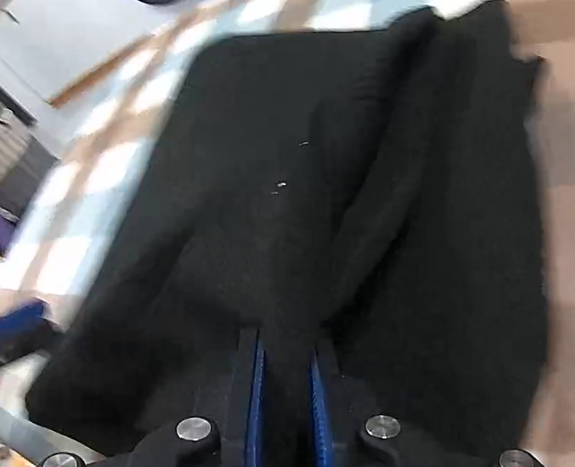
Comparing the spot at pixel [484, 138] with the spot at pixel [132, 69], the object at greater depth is the spot at pixel [132, 69].
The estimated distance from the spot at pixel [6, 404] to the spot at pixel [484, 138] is 438 mm.
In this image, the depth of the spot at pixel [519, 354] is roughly 157 mm.
